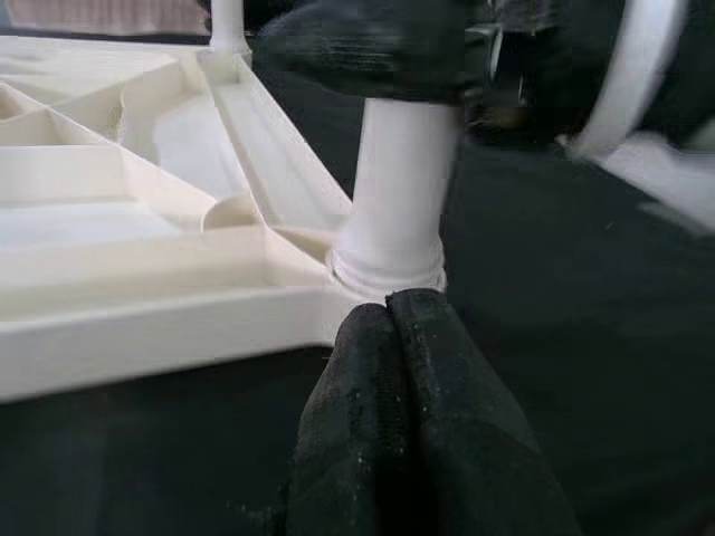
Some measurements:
depth reading for pixel (206, 346): 183 millimetres
pixel (437, 422) z distance from camera: 61 millimetres
distance camera to pixel (454, 421): 60 millimetres
range to pixel (601, 321): 249 millimetres
